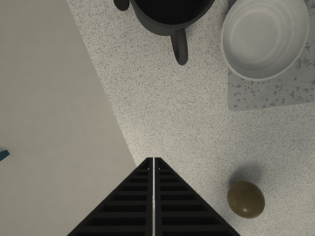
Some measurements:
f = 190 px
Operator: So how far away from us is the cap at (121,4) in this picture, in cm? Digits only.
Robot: 22.7
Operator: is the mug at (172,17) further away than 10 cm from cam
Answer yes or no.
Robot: yes
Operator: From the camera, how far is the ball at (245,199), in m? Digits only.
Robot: 0.286
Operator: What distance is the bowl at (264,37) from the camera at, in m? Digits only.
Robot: 0.254
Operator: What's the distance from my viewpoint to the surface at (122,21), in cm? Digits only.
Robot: 24.7
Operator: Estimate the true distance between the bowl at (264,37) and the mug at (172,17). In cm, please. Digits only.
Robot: 12.5
